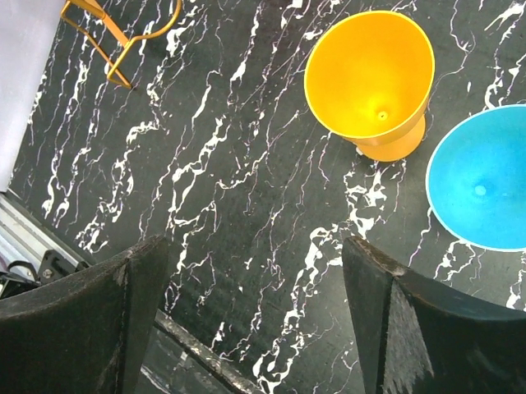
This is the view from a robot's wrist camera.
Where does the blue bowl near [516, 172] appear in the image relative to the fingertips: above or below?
above

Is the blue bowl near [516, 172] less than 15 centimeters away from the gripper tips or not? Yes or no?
no

